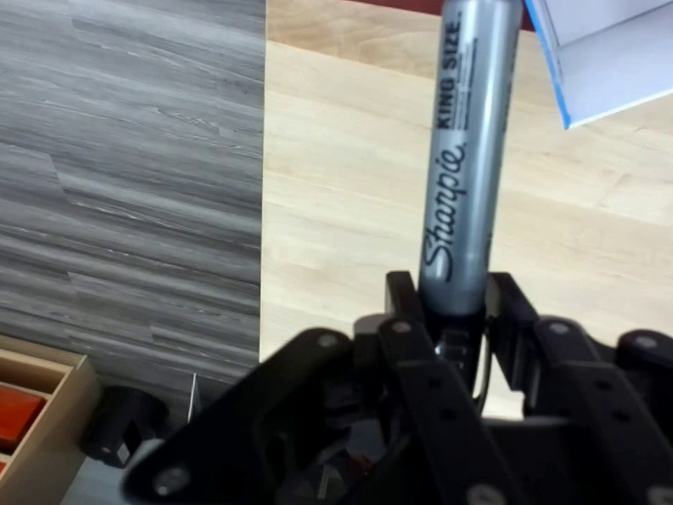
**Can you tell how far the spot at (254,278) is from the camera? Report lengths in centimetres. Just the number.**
211.6

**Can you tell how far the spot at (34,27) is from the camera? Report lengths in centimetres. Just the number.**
150.5

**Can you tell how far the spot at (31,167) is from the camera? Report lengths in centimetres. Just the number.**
194.6

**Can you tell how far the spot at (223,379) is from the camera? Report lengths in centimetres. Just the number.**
283.5

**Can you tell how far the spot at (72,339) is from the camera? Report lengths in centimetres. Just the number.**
289.1

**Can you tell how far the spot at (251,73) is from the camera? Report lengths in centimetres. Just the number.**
144.1

